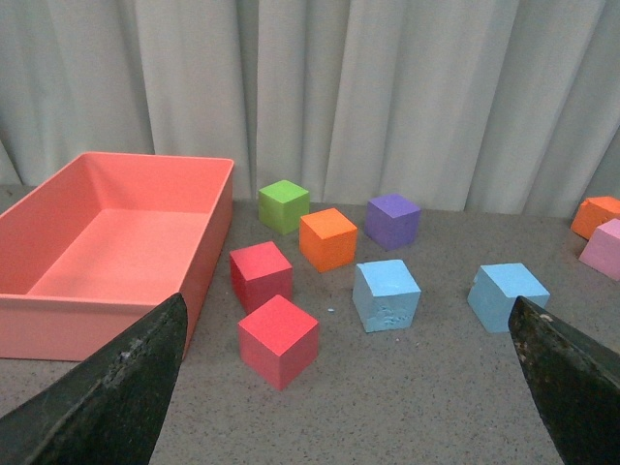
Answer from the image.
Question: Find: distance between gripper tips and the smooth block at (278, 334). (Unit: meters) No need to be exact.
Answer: 0.29 meters

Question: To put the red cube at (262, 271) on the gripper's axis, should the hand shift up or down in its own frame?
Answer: Down

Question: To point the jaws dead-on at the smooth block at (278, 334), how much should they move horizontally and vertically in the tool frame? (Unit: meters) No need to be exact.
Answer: Left: 0.04 meters and down: 0.20 meters

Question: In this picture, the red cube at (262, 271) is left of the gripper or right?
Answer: Left

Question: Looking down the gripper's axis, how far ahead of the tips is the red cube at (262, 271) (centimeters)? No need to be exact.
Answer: 30 centimeters

